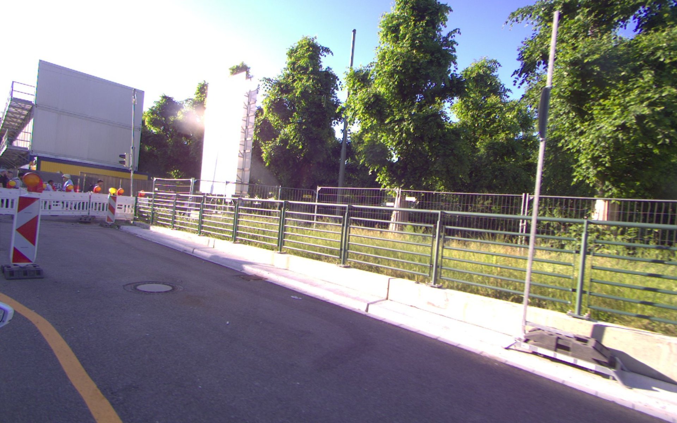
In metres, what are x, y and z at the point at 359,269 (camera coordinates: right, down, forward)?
(0.42, 1.00, 7.42)

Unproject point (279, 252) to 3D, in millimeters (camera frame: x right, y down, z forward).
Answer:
(-1582, 788, 9123)

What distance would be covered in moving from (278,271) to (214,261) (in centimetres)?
209

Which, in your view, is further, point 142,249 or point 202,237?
point 202,237

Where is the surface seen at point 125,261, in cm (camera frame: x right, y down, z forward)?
(-466, 84, 756)

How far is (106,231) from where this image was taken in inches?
505

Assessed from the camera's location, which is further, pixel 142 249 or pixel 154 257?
pixel 142 249

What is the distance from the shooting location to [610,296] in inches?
199

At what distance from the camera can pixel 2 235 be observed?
29.4ft

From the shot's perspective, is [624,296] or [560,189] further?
[560,189]

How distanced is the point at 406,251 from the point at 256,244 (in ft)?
17.0

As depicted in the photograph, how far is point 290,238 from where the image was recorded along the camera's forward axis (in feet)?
31.4

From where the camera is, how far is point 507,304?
5015 mm

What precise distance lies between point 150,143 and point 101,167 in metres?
7.63

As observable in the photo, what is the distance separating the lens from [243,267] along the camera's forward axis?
26.4 feet

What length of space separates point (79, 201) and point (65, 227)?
2009 mm

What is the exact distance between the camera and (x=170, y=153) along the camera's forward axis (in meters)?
26.9

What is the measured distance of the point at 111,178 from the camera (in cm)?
1867

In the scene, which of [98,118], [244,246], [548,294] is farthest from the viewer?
[98,118]

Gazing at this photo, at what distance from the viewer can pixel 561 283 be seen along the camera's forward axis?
533 centimetres

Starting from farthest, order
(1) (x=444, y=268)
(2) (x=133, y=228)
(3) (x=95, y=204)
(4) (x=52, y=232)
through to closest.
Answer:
(3) (x=95, y=204) → (2) (x=133, y=228) → (4) (x=52, y=232) → (1) (x=444, y=268)

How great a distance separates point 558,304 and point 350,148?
51.3 feet

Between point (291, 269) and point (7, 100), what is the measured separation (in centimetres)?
2919
